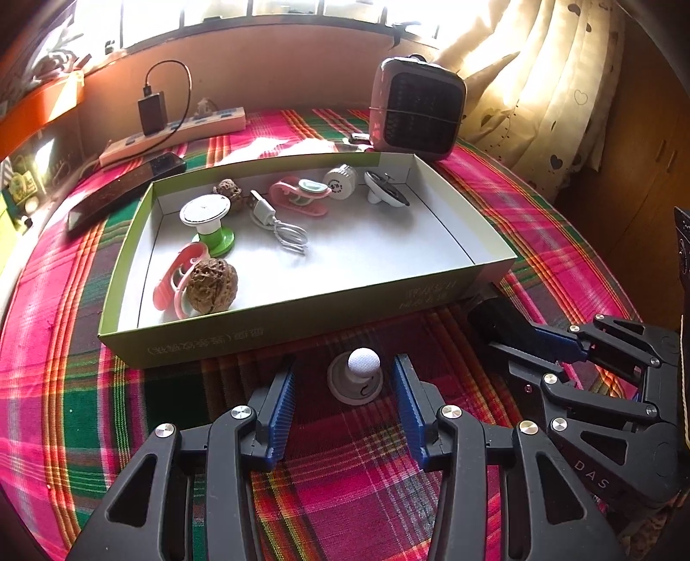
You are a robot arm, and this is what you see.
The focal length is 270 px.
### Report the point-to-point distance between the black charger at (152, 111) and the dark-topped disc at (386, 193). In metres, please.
0.380 metres

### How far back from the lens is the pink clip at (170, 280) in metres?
0.129 metres

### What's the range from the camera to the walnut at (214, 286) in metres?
0.119 metres

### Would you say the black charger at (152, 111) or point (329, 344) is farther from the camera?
the black charger at (152, 111)

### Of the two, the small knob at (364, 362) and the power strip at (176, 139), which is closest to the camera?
the small knob

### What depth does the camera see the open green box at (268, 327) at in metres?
0.114 metres

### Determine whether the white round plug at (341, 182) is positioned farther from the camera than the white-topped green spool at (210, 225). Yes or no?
yes

